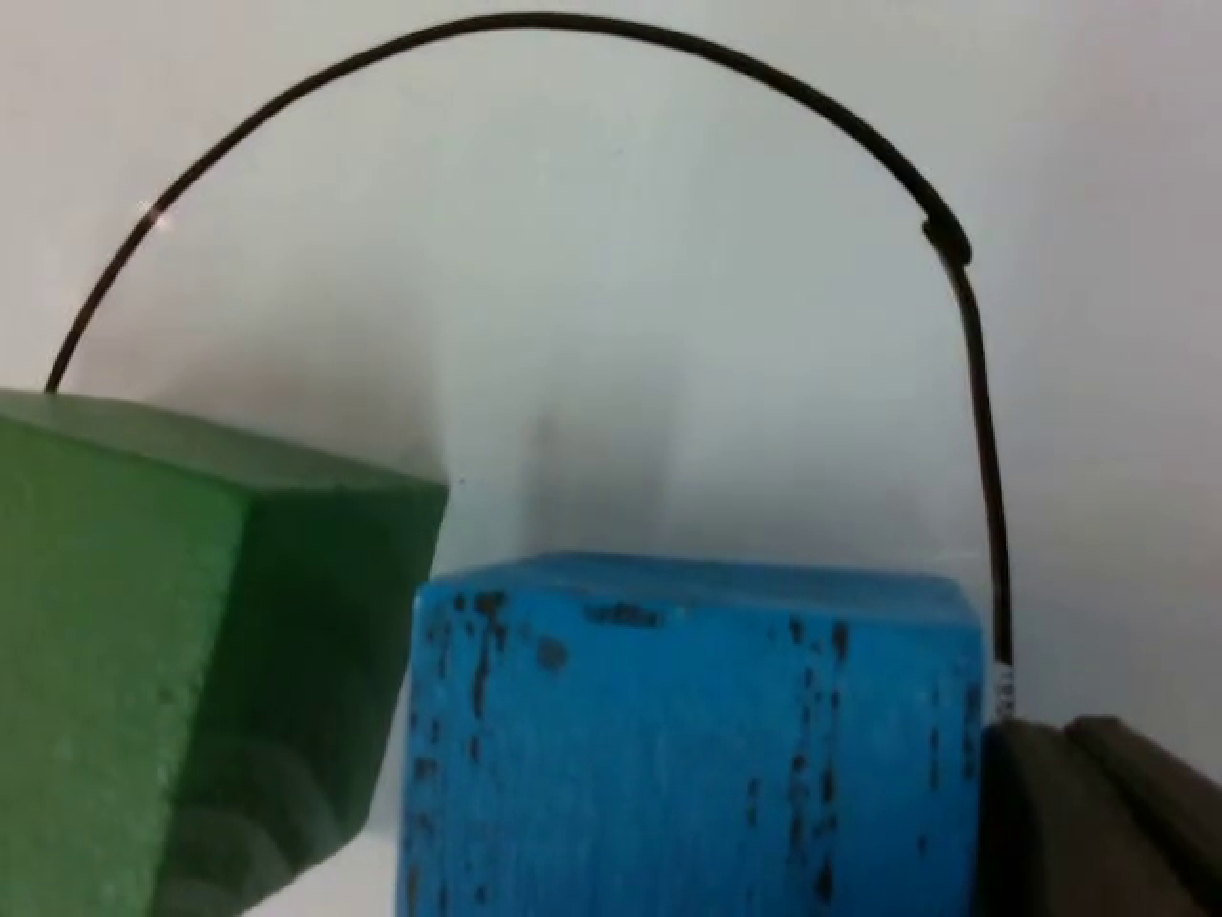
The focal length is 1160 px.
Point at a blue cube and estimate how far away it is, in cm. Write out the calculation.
Location: (697, 734)
Edges: (407, 735), (982, 735)
Span in the image = 982 - 407 = 575 px
True span ~ 4.8 cm
Distance = focal length * true span / span in the image = 1160 * 4.8 / 575 = 9.7 cm
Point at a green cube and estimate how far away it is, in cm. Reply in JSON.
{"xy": [182, 652], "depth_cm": 11.1}
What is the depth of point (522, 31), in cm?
15.7
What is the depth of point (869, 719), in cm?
9.5
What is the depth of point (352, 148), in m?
0.162
